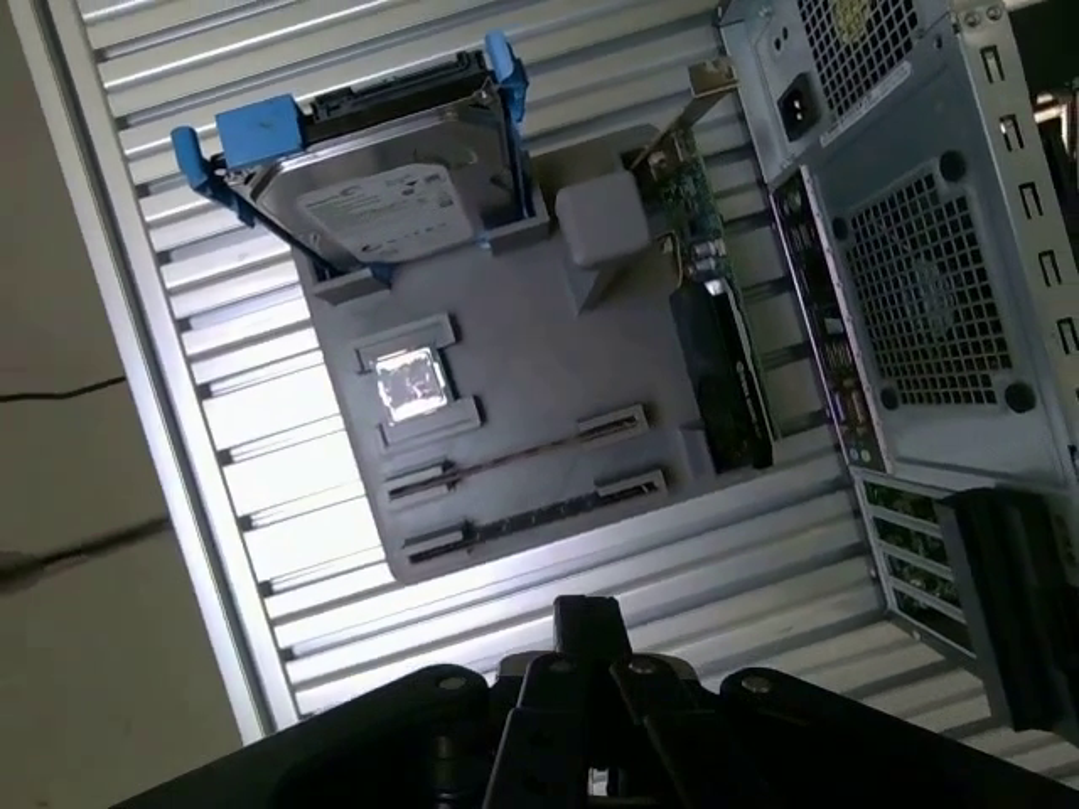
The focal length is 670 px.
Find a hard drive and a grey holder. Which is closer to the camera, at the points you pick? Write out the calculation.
Hard drive: at (380, 187), depth: about 26.2 cm
Grey holder: at (525, 361), depth: about 37.0 cm
Depths: 26.2 < 37.0
Closer: hard drive
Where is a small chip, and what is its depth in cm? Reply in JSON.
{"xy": [408, 381], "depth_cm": 35.9}
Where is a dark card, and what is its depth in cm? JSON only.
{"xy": [725, 380], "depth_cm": 30.6}
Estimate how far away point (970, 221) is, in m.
0.224
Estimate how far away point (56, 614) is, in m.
1.195
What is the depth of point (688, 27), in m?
0.374
